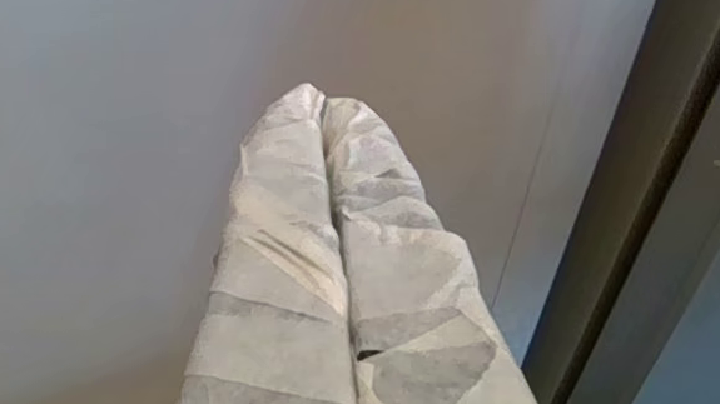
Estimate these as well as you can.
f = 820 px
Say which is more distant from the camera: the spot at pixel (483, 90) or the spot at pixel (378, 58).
spot at pixel (483, 90)

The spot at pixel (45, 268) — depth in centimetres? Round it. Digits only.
34

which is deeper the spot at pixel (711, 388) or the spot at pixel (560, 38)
spot at pixel (711, 388)

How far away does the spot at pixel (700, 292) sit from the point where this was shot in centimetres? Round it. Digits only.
62

